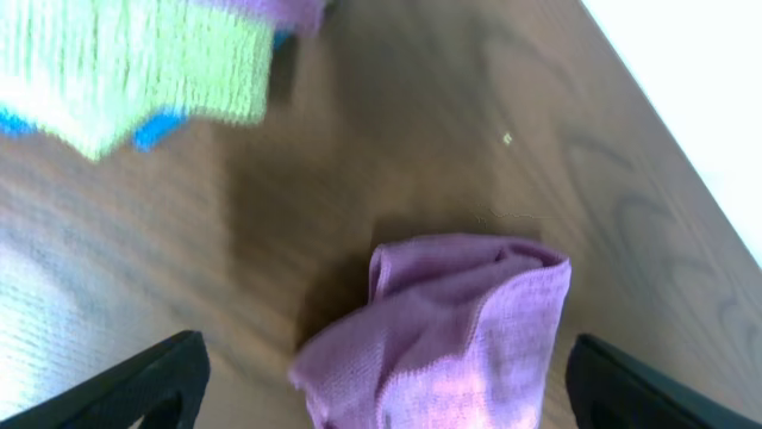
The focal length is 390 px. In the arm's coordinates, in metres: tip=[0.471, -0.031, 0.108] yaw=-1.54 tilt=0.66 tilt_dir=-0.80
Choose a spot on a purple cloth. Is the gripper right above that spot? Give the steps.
Purple cloth: pixel (432, 361)
Spot straight below the gripper: (265, 274)
Gap right in the image ≈ 0.071 m
Gap up in the image ≈ -0.041 m
Image right, in the arm's axes = (cos(yaw), sin(yaw)) = (cos(-1.54), sin(-1.54)) = (0.031, -1.000)
Image up, in the arm's axes = (-sin(yaw), cos(yaw)) = (1.000, 0.031)
Move = gap right · image right + gap up · image up = 0.071 · (0.031, -1.000) + (-0.041) · (1.000, 0.031) = (-0.039, -0.072) m
Goal = tip + move = (0.471, -0.031) + (-0.039, -0.072) = (0.432, -0.103) m
Distance to move = √((-0.039)² + (-0.072)²) = 0.082 m
Lined up (within 0.02 m)? 0.082 ≥ 0.02, so no
